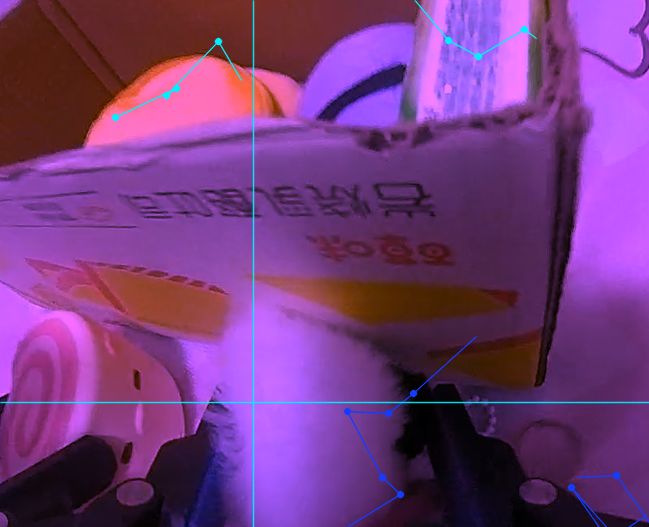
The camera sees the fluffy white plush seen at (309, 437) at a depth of 91mm.
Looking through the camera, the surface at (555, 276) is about 78mm away.
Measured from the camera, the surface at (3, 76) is 202mm away.
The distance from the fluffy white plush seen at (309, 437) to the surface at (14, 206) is 86mm.
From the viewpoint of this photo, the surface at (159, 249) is 105mm away.
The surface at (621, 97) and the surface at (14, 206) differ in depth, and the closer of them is the surface at (14, 206).
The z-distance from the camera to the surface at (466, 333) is 106mm.
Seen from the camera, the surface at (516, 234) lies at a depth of 69mm.
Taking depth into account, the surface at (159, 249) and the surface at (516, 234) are 73mm apart.
